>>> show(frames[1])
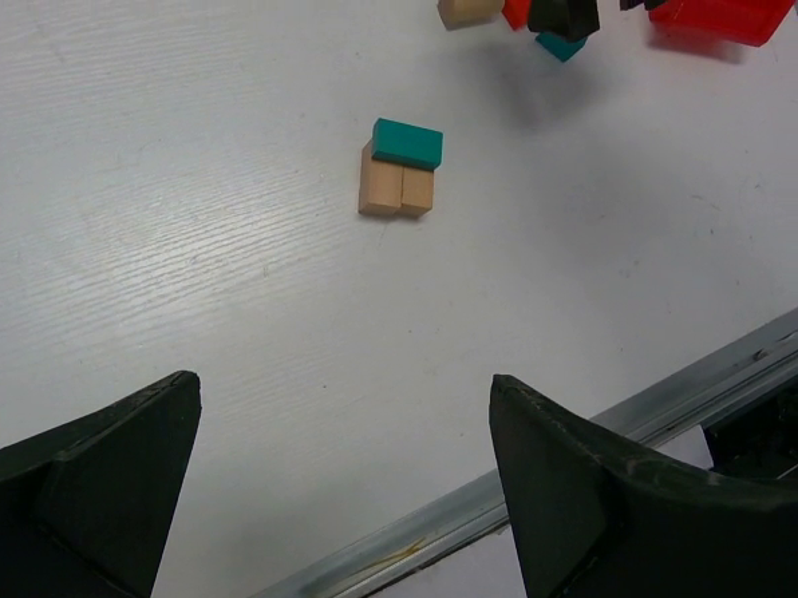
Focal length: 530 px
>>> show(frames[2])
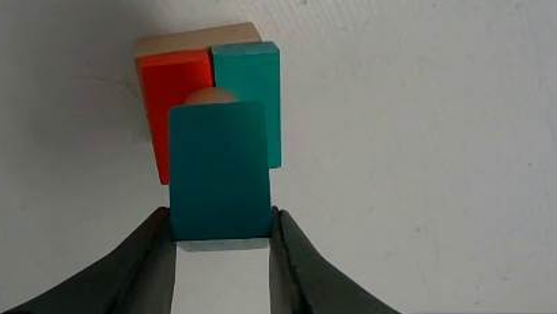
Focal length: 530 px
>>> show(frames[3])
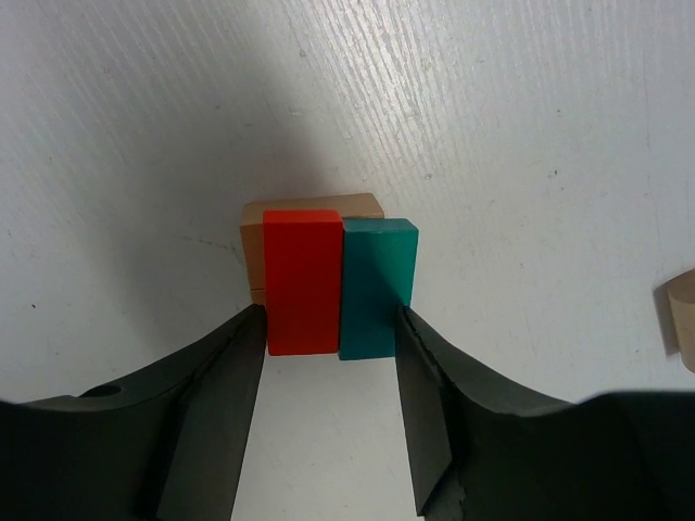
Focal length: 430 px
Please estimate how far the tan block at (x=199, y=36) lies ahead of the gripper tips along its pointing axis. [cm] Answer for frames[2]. 9.5 cm.
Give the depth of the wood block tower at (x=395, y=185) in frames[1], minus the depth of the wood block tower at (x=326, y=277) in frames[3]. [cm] 23.8 cm.
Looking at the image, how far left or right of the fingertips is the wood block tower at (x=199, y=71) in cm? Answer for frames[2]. 1.1 cm left.
